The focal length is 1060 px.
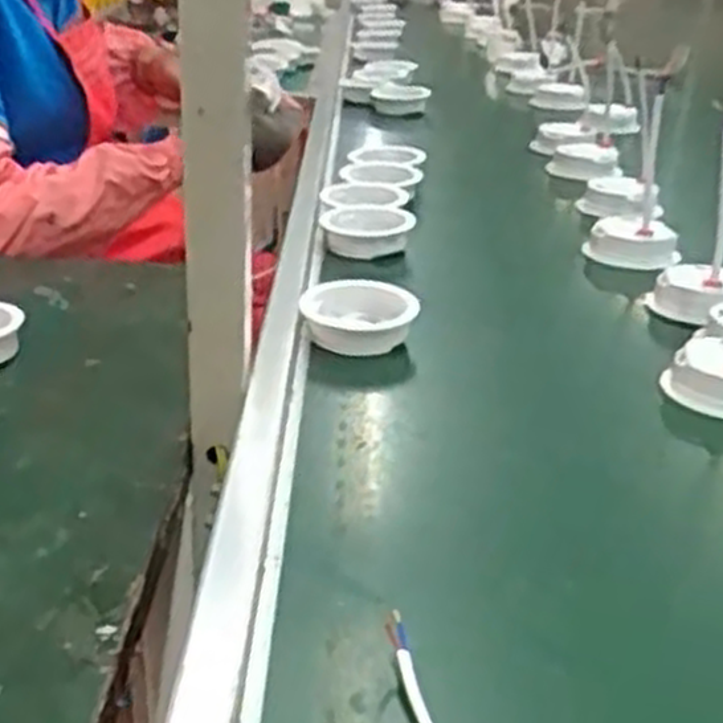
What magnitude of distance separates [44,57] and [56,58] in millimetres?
13

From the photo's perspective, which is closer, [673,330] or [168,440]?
[168,440]

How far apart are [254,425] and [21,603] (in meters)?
0.164

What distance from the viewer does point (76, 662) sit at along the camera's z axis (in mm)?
413

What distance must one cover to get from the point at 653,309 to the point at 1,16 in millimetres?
626

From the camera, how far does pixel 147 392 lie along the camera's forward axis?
2.098 feet

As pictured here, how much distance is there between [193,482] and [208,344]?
89 mm

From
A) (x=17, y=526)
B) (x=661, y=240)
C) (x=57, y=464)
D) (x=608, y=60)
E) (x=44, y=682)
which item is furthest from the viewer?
(x=608, y=60)

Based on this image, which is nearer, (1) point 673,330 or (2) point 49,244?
(1) point 673,330

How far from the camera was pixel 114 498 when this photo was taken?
53.3 centimetres

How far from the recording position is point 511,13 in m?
2.094

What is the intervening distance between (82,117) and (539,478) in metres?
0.561

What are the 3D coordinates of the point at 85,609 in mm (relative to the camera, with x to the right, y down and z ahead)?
(-119, 107, 446)

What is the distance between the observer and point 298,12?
212.5 centimetres

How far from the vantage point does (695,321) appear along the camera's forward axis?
703 millimetres

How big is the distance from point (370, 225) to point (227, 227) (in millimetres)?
291

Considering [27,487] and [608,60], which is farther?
[608,60]

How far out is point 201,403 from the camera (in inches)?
22.86

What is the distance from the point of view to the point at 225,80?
50.8 centimetres

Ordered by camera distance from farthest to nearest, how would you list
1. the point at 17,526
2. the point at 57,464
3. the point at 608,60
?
the point at 608,60
the point at 57,464
the point at 17,526

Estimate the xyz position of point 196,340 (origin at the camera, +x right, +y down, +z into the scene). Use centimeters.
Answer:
(-8.7, -1.1, 55.9)

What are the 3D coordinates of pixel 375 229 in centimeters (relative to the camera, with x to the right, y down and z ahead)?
(1.0, -10.0, 81.6)

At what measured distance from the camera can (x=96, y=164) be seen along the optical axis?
937mm
